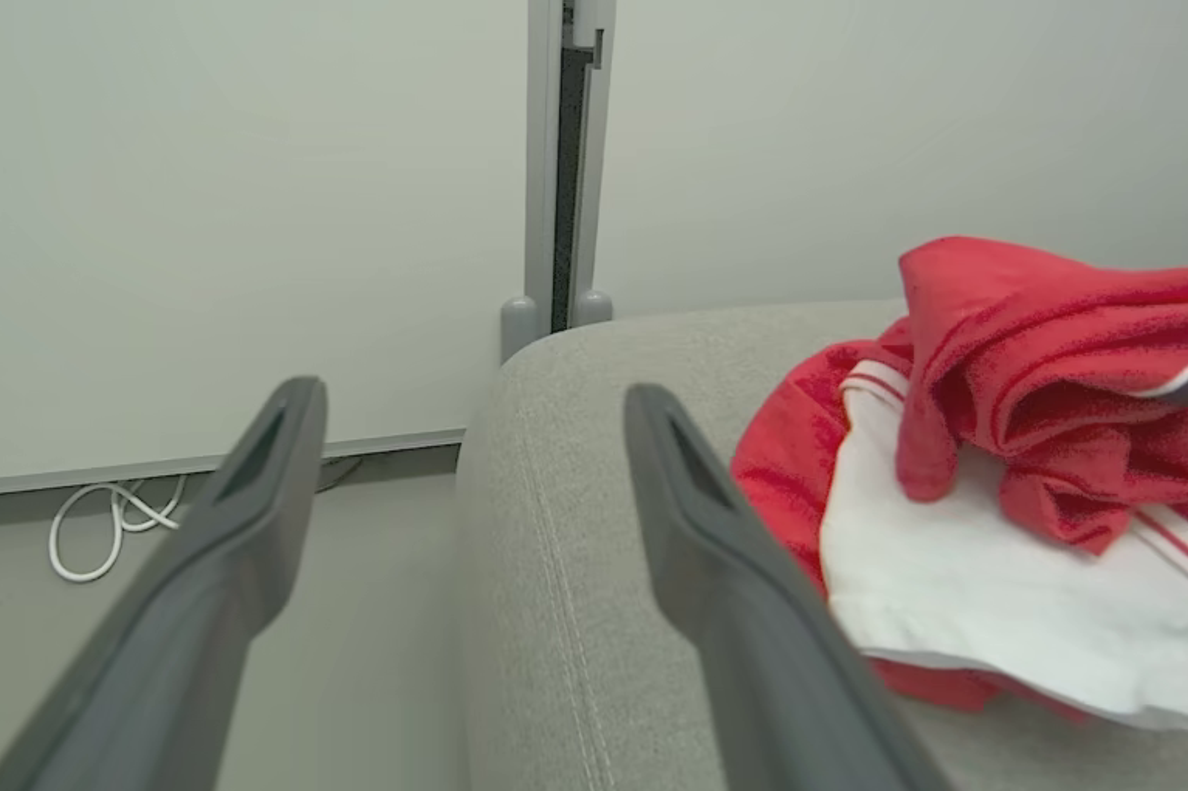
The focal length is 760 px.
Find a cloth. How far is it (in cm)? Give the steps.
Pixel: (1021, 465)
Edges: (1034, 690), (1085, 266)
Span in the image = sqrt((1085 - 1034)^2 + (690 - 266)^2) = 427 px
True span ≈ 12.9 cm
Distance from the camera = focal length * true span / span in the image = 760 * 12.9 / 427 = 23.0 cm
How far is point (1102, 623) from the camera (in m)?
0.212
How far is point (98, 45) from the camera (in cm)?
60.2
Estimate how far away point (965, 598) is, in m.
0.228
